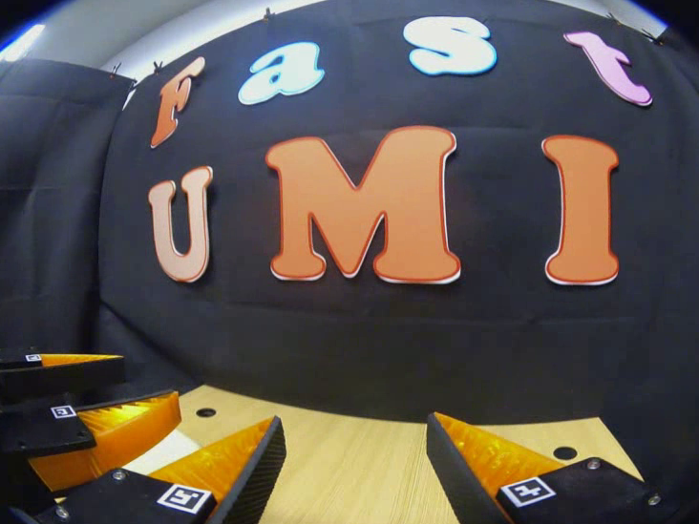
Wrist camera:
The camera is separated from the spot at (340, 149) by 52.0 centimeters.
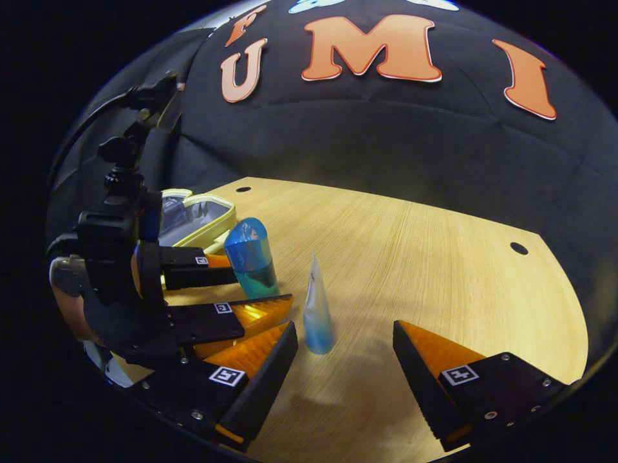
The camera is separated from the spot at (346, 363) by 17.7 centimeters.
